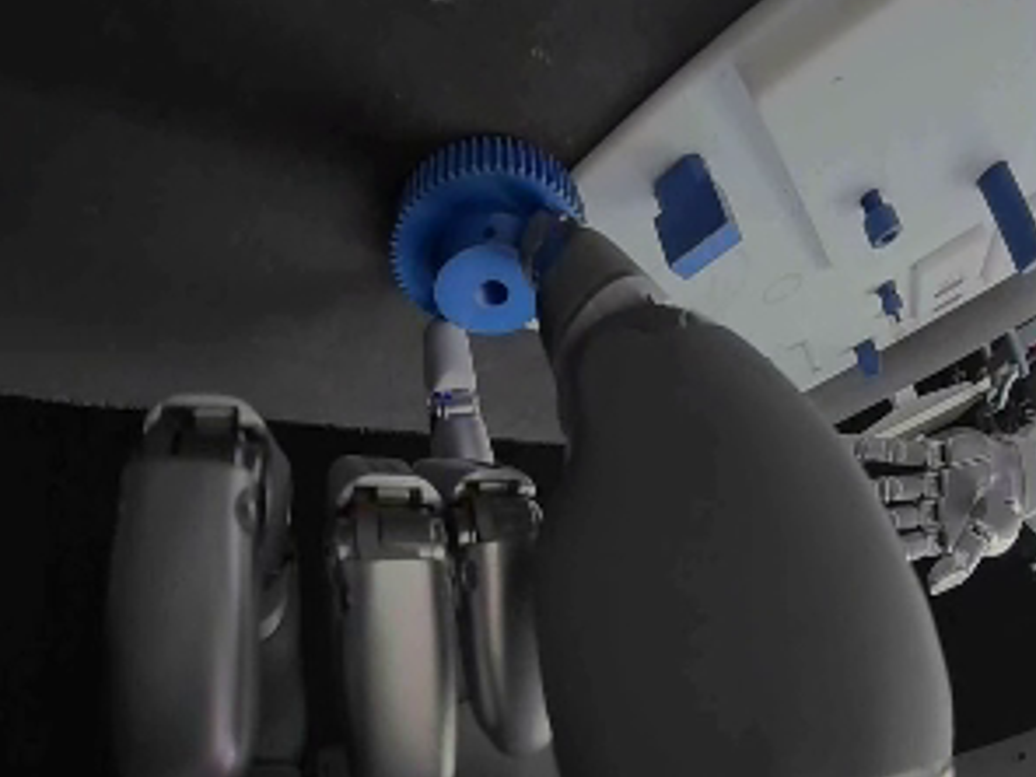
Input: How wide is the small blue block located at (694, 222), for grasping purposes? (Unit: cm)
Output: 2 cm wide.
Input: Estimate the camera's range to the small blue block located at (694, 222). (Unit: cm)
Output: It's roughly 13 cm from the lens.
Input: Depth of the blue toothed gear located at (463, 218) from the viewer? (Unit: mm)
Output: I'd estimate 126 mm.
